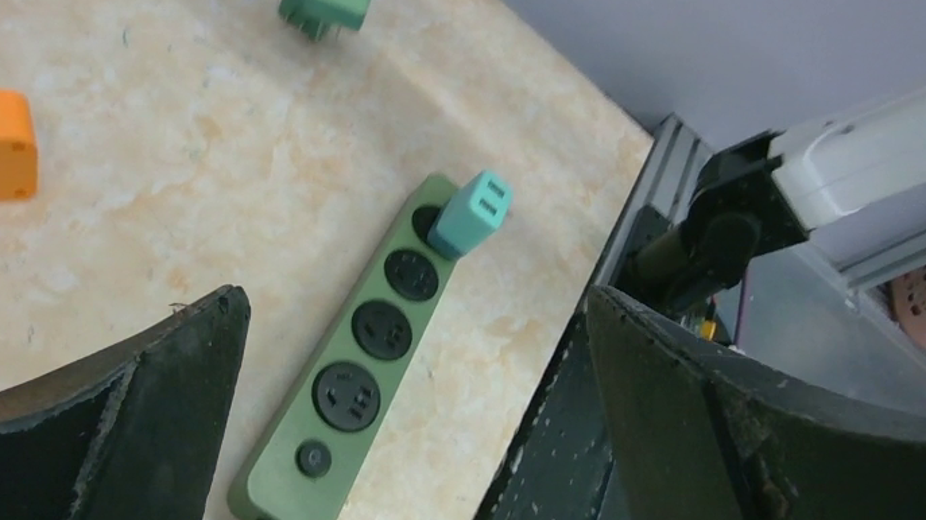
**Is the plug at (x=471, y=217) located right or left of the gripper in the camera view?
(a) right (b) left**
(a) right

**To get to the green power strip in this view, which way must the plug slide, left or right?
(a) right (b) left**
(b) left

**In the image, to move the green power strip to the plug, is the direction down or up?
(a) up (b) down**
(a) up

